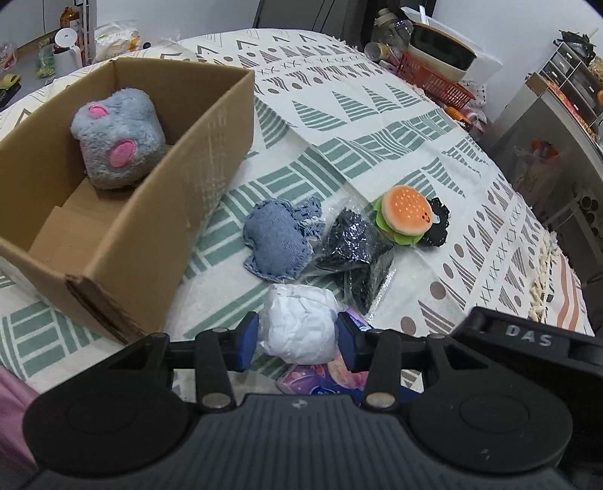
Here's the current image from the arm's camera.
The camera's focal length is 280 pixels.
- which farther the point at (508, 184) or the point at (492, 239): the point at (508, 184)
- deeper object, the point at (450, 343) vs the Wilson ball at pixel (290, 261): Wilson ball not found
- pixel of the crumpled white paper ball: (300, 324)
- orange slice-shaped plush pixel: not in view
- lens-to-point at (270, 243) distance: 7.6 inches
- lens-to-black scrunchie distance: 10.1 inches
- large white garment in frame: no
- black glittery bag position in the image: (351, 245)
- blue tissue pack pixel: (320, 379)
